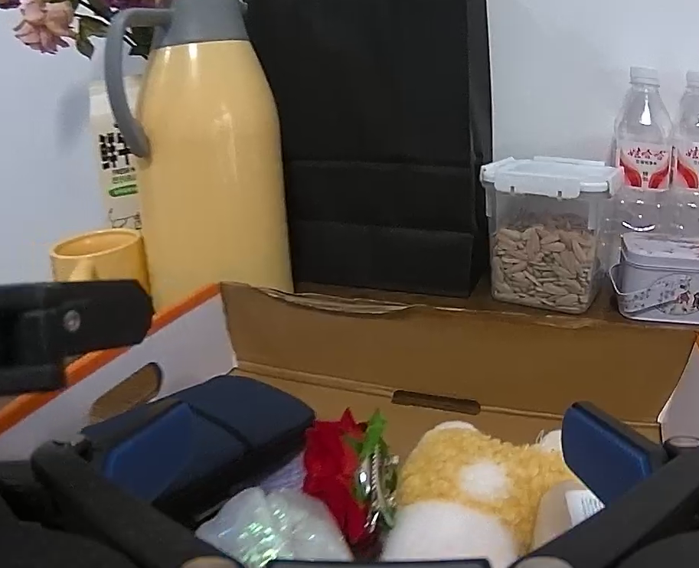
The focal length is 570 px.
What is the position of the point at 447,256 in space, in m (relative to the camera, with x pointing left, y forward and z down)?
(-0.094, 0.541, -0.026)

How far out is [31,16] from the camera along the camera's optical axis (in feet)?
1.64

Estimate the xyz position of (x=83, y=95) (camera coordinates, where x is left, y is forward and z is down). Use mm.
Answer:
(431, 811, -299)

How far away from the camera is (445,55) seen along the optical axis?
479mm

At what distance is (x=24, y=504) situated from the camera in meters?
0.08

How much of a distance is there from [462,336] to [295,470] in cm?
13.4

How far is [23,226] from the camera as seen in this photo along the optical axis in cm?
97.5

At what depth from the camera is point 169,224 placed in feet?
1.58

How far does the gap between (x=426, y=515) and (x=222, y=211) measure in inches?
13.52

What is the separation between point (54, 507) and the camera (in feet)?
0.26

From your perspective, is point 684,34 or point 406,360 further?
point 684,34

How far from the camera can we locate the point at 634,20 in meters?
0.49

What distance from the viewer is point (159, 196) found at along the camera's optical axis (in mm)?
476

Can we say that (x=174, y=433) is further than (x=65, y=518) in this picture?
Yes

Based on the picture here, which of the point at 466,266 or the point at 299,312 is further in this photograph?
the point at 466,266

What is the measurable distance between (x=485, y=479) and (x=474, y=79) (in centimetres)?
38.5

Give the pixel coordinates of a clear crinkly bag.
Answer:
[274, 529]

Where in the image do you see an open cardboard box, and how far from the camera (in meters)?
(453, 352), 0.352 meters

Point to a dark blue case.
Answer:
(233, 428)

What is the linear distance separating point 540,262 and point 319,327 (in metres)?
0.22
